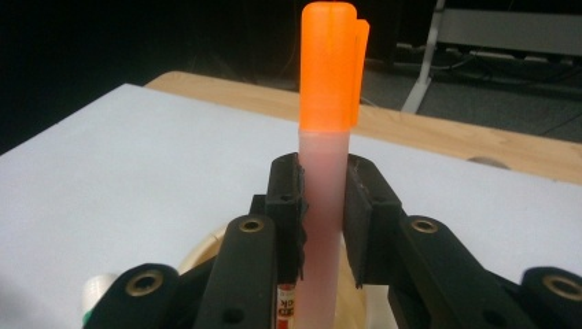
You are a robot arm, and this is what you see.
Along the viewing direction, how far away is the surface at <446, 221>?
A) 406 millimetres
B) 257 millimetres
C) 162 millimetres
B

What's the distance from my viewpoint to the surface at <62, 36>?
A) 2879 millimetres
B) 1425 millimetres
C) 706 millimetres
C

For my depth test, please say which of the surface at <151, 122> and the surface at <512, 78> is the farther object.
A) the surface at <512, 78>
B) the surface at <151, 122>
A

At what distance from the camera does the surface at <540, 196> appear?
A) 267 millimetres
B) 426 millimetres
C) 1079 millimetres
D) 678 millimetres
A

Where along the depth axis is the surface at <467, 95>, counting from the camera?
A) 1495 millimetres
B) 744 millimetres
A

